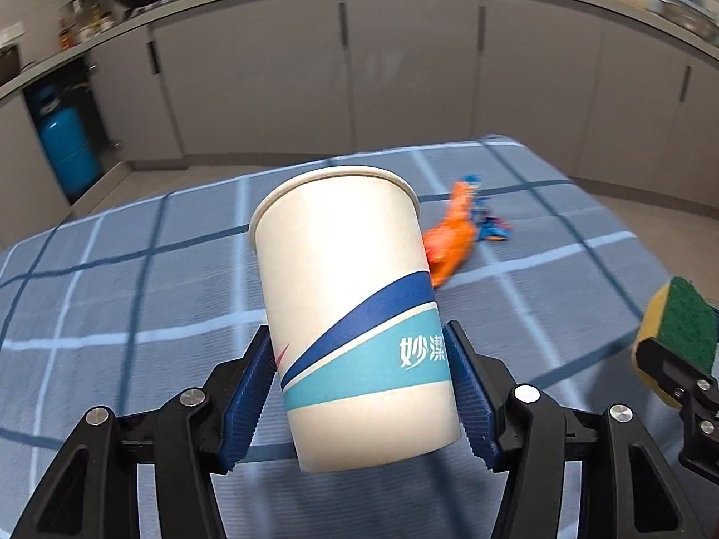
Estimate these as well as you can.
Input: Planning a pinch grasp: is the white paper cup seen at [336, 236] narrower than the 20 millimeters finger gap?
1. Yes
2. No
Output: 2
